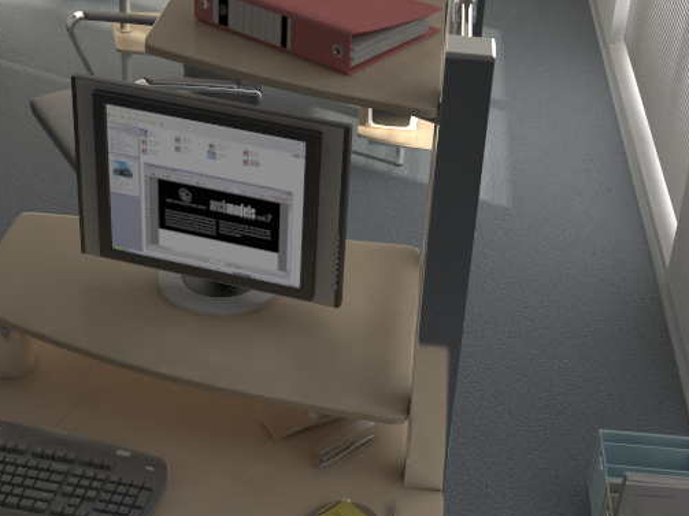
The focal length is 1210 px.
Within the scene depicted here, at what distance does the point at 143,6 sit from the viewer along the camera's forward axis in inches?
234

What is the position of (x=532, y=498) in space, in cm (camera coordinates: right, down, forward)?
(49, 63, 321)

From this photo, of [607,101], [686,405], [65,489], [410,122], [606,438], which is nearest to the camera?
[65,489]

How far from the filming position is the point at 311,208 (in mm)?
2161

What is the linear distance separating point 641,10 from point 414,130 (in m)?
1.37

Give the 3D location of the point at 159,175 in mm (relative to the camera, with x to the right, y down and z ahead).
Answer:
(-333, -150, 2228)

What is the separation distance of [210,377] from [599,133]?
3236 millimetres

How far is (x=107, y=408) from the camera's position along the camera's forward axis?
233cm

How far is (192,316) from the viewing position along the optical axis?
2.31 meters

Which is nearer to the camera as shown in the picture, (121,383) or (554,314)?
(121,383)

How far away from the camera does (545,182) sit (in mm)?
4649

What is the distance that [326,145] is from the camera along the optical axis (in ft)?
6.90

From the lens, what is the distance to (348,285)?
95.3 inches

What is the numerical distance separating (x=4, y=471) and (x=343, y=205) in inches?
28.5

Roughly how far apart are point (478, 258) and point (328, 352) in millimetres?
2008

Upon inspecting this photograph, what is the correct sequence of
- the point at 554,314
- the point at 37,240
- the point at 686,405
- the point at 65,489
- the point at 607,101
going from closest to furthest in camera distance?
the point at 65,489 → the point at 37,240 → the point at 686,405 → the point at 554,314 → the point at 607,101

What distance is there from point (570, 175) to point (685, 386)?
1.32 m

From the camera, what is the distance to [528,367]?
368 cm

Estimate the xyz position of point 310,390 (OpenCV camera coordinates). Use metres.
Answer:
(-0.06, 0.23, 2.15)

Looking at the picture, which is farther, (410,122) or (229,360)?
(410,122)

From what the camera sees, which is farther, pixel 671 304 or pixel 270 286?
pixel 671 304

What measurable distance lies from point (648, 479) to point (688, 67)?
1.93m

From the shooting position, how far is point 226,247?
2.26m
